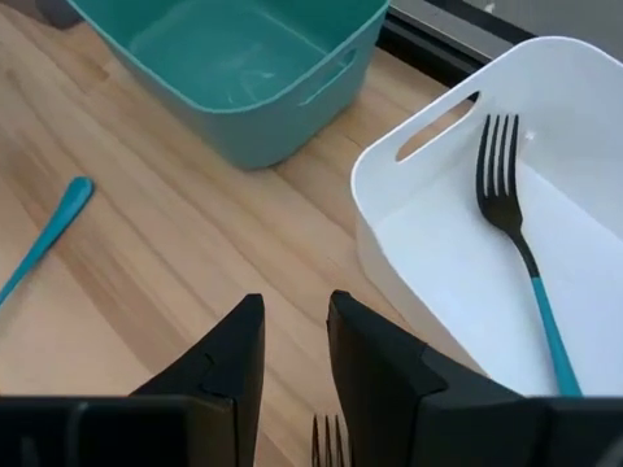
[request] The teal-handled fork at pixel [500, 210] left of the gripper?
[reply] nope
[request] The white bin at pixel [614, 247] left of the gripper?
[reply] nope
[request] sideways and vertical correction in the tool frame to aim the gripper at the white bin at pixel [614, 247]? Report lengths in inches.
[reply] right: 7.4 in and down: 1.3 in
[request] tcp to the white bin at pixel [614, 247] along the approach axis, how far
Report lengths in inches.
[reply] 4.7 in
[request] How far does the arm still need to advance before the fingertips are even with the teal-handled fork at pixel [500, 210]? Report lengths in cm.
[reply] 13.6 cm
